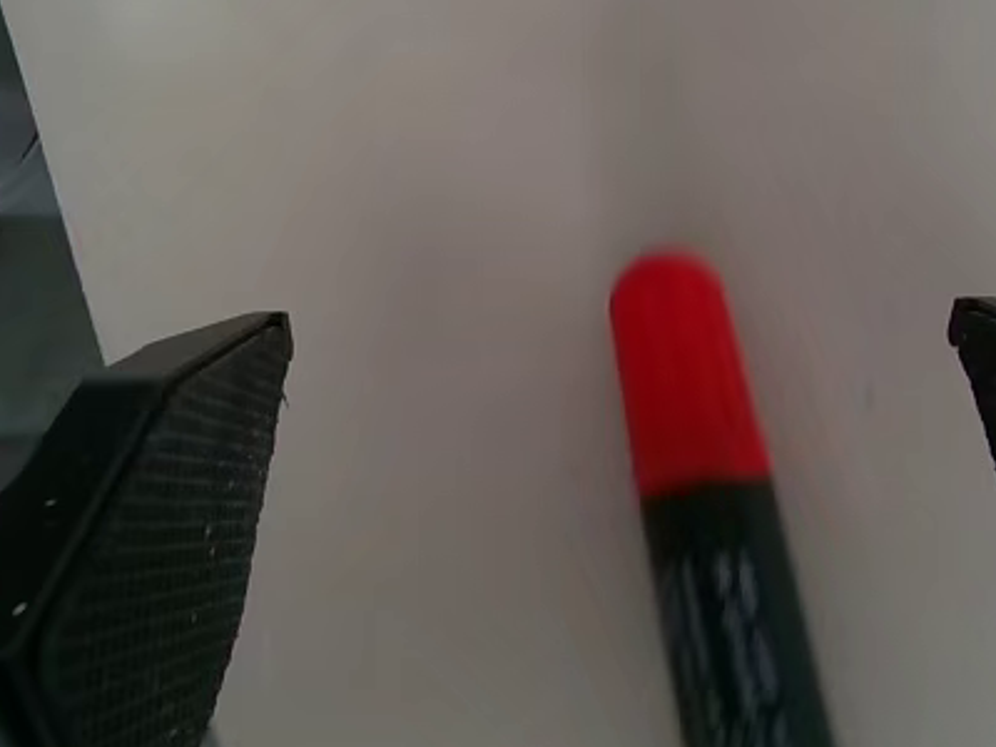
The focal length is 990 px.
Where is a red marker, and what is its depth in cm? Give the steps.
Location: (755, 735)
Edge pixels: (653, 571), (782, 544)
Apparent span = √((782 − 653)² + (571 − 544)²) = 132 px
Physical span ≈ 1.7 cm
Distance = focal length × physical span ÷ apparent span = 990 × 1.7 ÷ 132 = 12.8 cm
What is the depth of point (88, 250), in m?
0.170
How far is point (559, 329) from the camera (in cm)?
15.1
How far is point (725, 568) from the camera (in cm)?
12.6
